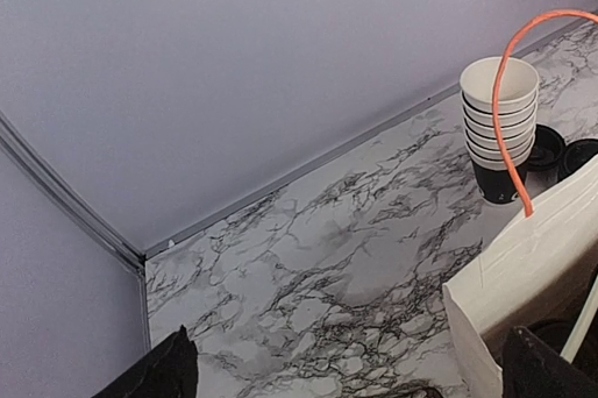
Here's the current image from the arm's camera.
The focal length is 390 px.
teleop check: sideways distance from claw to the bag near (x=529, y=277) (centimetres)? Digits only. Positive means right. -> 12.9
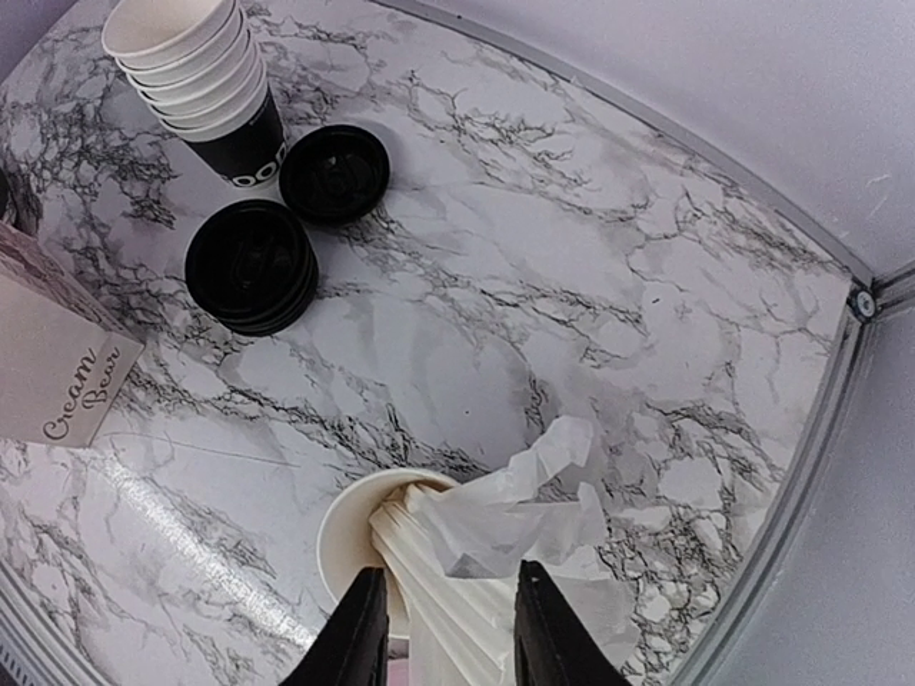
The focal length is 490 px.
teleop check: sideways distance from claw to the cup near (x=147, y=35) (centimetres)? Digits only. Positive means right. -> -18.0
